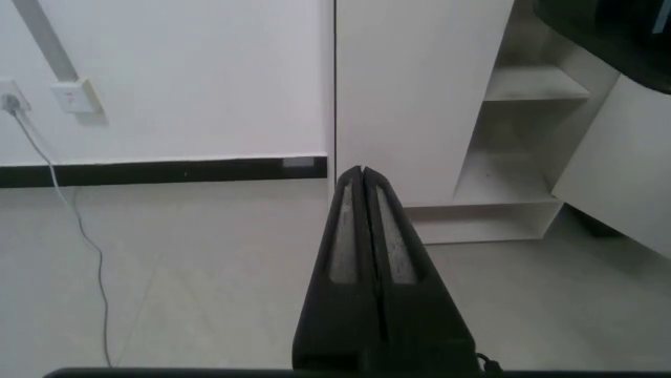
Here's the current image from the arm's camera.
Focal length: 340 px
range to point <220, 338> - 701 mm
deeper of point <315, 121> and point <58, 344> - point <315, 121>
point <315, 121>–point <118, 347> distance - 679 mm
point <118, 347> camera depth - 685 mm
point <43, 232> depth estimate - 878 mm
point <200, 222> distance from viewpoint - 909 mm
